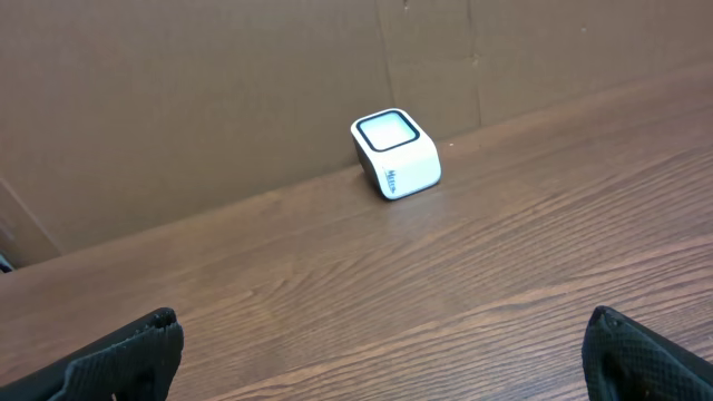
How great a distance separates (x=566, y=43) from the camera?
60.8 cm

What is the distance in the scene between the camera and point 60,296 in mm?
493

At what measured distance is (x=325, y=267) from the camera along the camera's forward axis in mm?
403

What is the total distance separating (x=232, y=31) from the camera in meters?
0.525

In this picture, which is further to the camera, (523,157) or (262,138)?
(262,138)

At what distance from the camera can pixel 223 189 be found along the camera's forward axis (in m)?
0.642

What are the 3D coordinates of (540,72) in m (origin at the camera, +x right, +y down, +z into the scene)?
(0.317, -0.223, 0.623)

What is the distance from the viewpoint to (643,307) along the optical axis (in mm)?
267

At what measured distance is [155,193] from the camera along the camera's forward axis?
63.2cm

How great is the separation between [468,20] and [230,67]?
377 millimetres

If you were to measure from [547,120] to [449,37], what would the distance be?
0.694 feet

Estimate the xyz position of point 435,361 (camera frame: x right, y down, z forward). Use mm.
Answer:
(58, 121, 272)

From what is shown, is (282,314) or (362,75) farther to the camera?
(362,75)

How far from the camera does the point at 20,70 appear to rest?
0.519 m

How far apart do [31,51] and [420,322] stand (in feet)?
2.092

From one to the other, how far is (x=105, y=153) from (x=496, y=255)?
2.018ft

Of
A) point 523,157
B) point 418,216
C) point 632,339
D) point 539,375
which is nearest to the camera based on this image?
point 632,339
